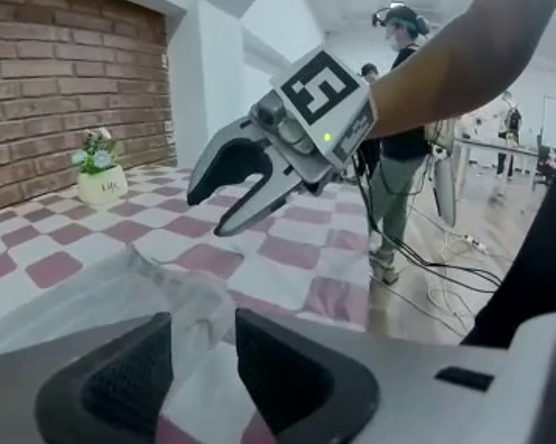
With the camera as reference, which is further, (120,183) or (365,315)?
(120,183)

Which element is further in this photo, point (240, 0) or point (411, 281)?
point (411, 281)

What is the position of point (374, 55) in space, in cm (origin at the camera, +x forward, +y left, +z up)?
(429.3, -221.5, 329.0)

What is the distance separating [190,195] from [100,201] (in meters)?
0.371

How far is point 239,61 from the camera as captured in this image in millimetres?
1077

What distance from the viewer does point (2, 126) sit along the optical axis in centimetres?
29.7

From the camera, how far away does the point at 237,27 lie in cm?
100.6

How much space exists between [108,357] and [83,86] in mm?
857

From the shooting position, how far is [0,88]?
0.260 m

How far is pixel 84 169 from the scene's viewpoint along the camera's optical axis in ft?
1.305

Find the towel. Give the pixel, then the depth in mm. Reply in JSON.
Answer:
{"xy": [55, 310], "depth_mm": 172}

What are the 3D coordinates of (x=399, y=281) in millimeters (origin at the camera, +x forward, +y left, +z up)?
(1502, -770, -372)

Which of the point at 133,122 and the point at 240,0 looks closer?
the point at 133,122

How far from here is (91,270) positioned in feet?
0.786

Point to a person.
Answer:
(404,100)

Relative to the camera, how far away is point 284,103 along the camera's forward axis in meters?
0.199

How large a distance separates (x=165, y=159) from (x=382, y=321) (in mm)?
1336

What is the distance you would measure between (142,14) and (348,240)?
110.3cm

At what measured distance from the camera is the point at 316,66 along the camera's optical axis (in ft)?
0.602
